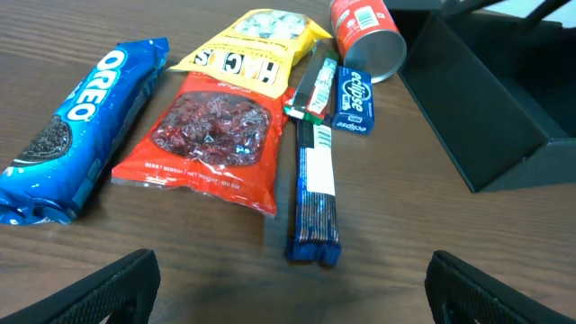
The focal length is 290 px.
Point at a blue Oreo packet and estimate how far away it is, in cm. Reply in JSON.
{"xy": [49, 178], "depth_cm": 16.8}
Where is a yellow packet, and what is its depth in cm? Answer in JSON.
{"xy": [248, 57], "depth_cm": 27.8}
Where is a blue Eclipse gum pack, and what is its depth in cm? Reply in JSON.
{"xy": [353, 120], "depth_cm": 27.8}
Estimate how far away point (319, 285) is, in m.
0.20
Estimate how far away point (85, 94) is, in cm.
20.5
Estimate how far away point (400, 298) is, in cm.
20.6
